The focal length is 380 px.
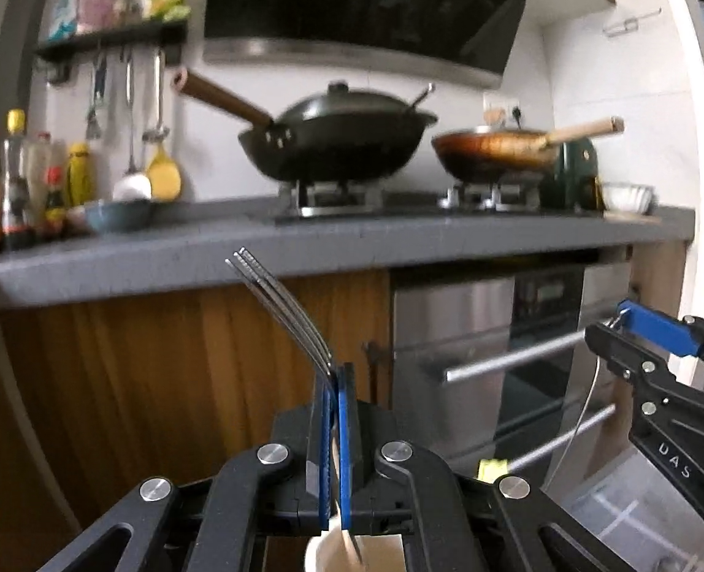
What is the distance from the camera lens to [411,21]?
82.1 centimetres

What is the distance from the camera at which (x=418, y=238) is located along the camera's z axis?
0.41 m

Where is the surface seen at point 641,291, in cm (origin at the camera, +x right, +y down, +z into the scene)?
(69.1, 1.3, 70.5)

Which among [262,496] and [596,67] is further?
[596,67]

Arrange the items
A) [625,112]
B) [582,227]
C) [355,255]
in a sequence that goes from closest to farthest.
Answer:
[355,255] < [582,227] < [625,112]

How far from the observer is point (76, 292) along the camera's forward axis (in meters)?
0.29

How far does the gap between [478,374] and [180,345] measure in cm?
36.8

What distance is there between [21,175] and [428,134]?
1.04 meters

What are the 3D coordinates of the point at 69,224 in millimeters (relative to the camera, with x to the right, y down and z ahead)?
(-593, -131, 626)

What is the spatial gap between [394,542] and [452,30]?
114.0 centimetres

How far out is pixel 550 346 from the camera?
52.4 centimetres

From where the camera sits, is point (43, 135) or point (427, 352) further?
point (43, 135)

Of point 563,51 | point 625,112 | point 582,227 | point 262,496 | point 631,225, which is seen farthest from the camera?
point 563,51

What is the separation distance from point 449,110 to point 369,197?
0.60 m

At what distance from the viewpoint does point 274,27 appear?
0.74m

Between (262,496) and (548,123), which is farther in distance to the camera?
(548,123)

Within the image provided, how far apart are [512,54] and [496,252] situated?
1116mm

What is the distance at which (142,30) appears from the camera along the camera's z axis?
2.049ft

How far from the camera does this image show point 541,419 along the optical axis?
63.3 centimetres

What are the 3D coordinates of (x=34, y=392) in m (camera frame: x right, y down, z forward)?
(-0.367, 0.125, 0.310)

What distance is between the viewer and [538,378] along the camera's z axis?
59.7 centimetres

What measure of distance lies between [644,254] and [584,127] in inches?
13.88

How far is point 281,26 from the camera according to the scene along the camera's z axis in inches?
29.47
